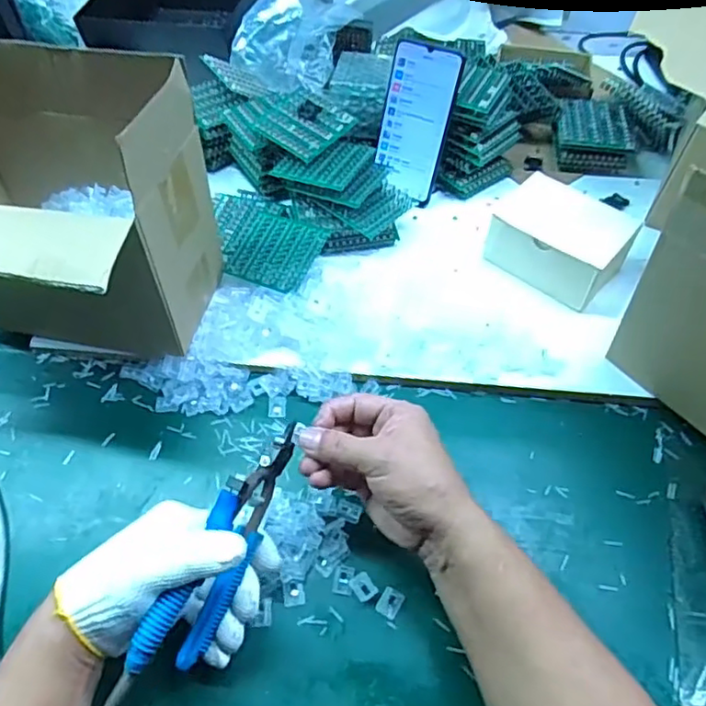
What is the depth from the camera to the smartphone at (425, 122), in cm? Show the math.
Edges: (433, 44), (398, 188)
True size parallel to the image plane ≈ 16.4 cm
Size in the image = √((433 − 398)² + (188 − 44)²) = 148 px
Focal length ≈ 620 px
Depth = focal length × true size / size in the image = 620 × 16.4 / 148 = 68.7 cm
